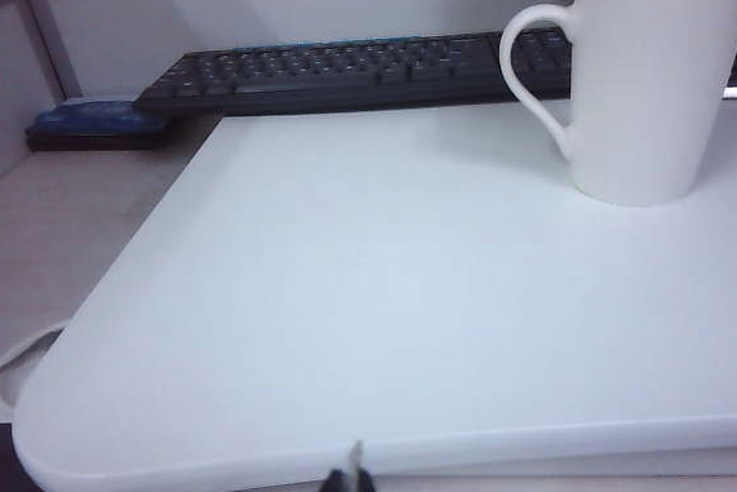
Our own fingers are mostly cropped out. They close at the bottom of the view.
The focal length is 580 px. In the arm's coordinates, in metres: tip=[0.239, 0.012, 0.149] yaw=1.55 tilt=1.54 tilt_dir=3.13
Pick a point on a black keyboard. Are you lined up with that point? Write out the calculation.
Black keyboard: at (362, 70)
Going straight down, the gripper lands: below the image
Gap right in the image ≈ -0.037 m
Gap up in the image ≈ 0.432 m
Image right, in the arm's axes = (cos(yaw), sin(yaw)) = (cos(1.55), sin(1.55)) = (0.021, 1.000)
Image up, in the arm's axes = (-sin(yaw), cos(yaw)) = (-1.000, 0.021)
Move = gap right * image right + gap up * image up = -0.037 * (0.021, 1.000) + 0.432 * (-1.000, 0.021) = (-0.433, -0.028) m
New position = tip + move = (0.239, 0.012) + (-0.433, -0.028) = (-0.194, -0.016) m
Distance to move = sqrt((-0.433)^2 + (-0.028)^2) = 0.434 m
Lined up (within 0.02 m)? 0.434 >= 0.02, so no
